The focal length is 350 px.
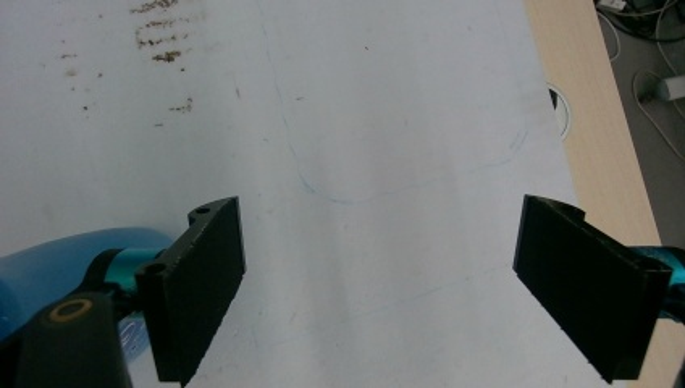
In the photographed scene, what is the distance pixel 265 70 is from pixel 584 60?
273 millimetres

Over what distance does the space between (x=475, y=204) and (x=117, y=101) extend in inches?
9.50

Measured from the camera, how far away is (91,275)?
0.241 ft

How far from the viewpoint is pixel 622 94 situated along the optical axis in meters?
1.101

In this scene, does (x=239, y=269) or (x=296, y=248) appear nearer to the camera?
(x=239, y=269)

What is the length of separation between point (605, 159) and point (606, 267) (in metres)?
0.288

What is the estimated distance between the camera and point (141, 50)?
21.4cm

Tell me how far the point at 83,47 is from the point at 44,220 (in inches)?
4.09

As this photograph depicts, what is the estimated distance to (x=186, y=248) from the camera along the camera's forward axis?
2.89 inches

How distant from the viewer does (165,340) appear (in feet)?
0.217

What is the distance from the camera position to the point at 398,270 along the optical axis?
0.233 metres

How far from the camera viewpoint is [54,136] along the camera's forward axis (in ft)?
0.660

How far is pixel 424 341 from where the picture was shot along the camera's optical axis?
0.233 m

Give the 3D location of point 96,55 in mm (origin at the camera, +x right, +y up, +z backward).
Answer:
(-148, 83, -209)

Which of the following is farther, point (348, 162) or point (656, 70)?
point (656, 70)

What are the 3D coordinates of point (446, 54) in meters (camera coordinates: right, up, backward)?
(0.076, 0.101, -0.255)

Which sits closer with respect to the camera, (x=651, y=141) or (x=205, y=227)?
(x=205, y=227)
